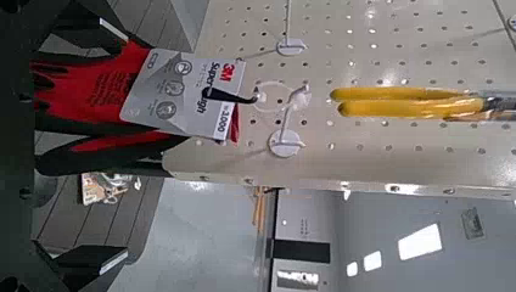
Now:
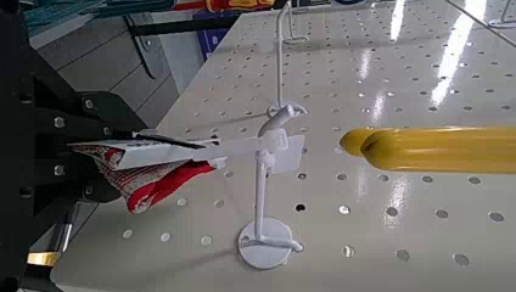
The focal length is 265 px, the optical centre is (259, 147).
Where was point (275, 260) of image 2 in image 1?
[291, 152]
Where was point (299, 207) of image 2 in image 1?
[304, 122]
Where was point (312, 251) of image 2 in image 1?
[310, 147]
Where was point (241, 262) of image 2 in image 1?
[271, 154]
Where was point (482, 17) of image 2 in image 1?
out of view
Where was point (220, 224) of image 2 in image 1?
[256, 134]
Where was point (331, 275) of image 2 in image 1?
[321, 158]
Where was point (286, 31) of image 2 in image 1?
out of view
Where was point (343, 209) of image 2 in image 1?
[329, 122]
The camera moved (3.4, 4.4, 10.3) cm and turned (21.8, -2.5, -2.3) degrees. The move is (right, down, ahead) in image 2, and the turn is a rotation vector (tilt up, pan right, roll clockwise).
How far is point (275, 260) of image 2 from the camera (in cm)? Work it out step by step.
Match in image 1: (291, 152)
Lens distortion: small
Without the rotation = (291, 152) rotated by (-21.8, 2.5, 2.3) degrees = (304, 261)
Parallax in x = 304 - 275 = 29 px
Pixels from centre = 304 - 259 = 45 px
Depth = (focal length × move right - pixels from centre × move ahead) / parallax = (265 × 3.4 - 45 × 10.3) / 29 = (901 - 463.5) / 29 = 437.5 / 29 = 15.1 cm
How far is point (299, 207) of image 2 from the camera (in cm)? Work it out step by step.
Match in image 1: (304, 122)
Lens distortion: small
Without the rotation = (304, 122) rotated by (-21.8, 2.5, 2.3) degrees = (317, 227)
Parallax in y = 227 - 207 = 20 px
Pixels from centre = 227 - 147 = 80 px
Depth = (focal length × move down - pixels from centre × move ahead) / parallax = (265 × 4.4 - 80 × 10.3) / 20 = (1166 - 824) / 20 = 342 / 20 = 17.1 cm
